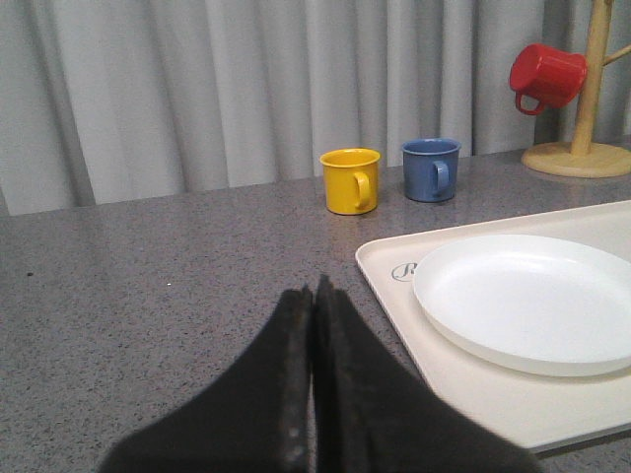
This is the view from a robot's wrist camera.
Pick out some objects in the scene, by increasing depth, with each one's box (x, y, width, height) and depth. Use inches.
1. beige tray: [356, 201, 275, 250], 11.8 in
2. white plate: [413, 235, 218, 141], 15.9 in
3. yellow mug: [319, 148, 62, 67], 23.8 in
4. blue mug: [402, 138, 59, 64], 24.6 in
5. red mug: [510, 43, 77, 72], 25.7 in
6. gray curtain: [0, 0, 631, 215], 27.4 in
7. wooden mug rack: [522, 0, 109, 178], 28.8 in

